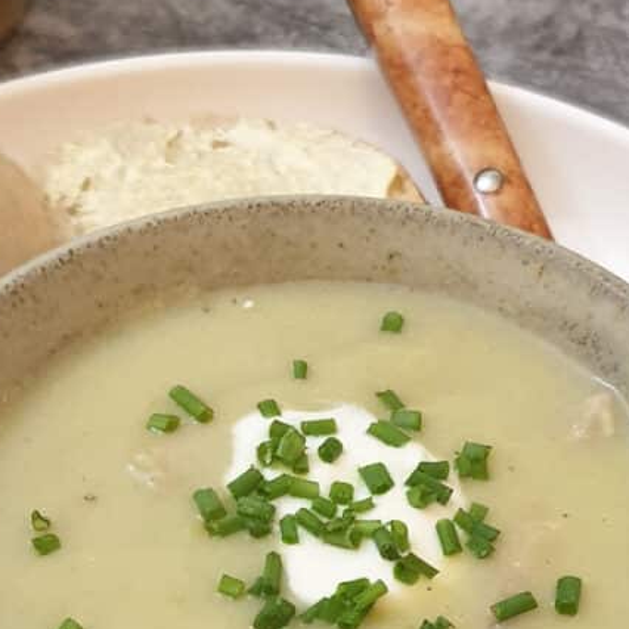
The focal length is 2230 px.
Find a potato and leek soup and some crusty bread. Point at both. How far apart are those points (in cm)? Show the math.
Potato and leek soup: pixel (313, 560), depth ≈ 34.7 cm
Crusty bread: pixel (208, 169), depth ≈ 45.5 cm
Gap in the image plane ≈ 8.3 cm
Depth gap = 45.5 - 34.7 = 10.8 cm
Total distance = √(gap in the image plane² + depth gap²) = √(8.3² + 10.8²) = 13.6 cm
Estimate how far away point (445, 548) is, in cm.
34.8
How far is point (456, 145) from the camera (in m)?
0.44
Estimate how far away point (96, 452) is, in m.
0.37
